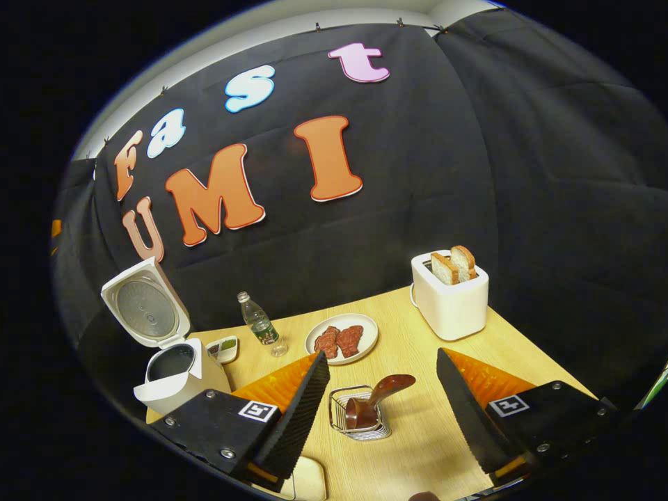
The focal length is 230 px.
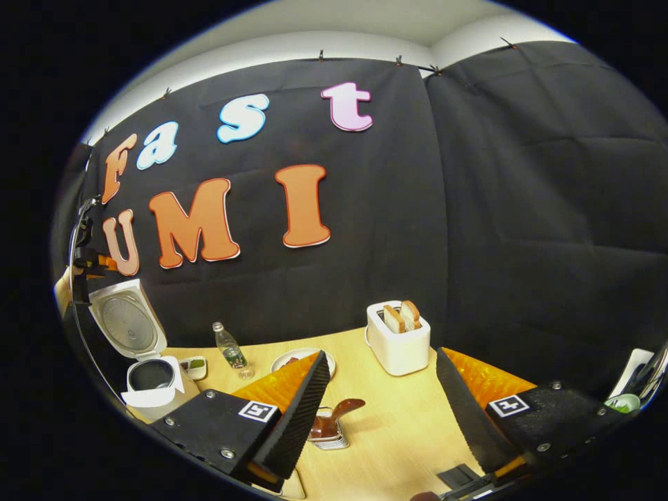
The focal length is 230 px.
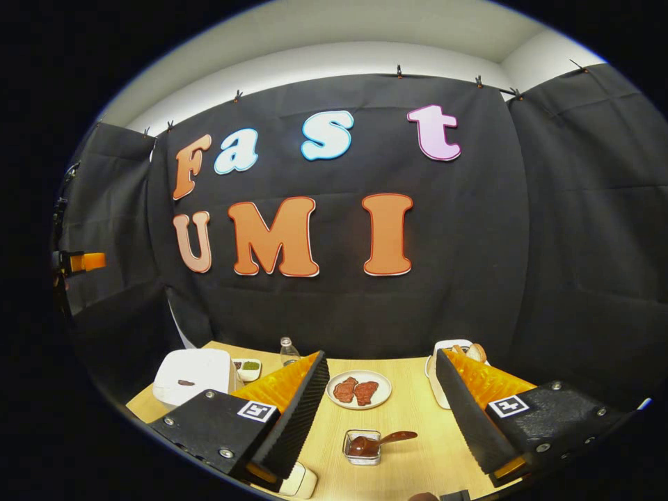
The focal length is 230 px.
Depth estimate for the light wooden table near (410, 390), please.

about 49.7 centimetres

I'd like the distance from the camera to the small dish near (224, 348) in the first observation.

about 61.1 centimetres

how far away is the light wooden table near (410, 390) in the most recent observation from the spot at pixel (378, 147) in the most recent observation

about 88.1 centimetres

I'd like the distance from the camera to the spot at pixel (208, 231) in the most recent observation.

about 84.2 centimetres

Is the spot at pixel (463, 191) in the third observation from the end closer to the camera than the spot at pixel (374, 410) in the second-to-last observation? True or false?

false

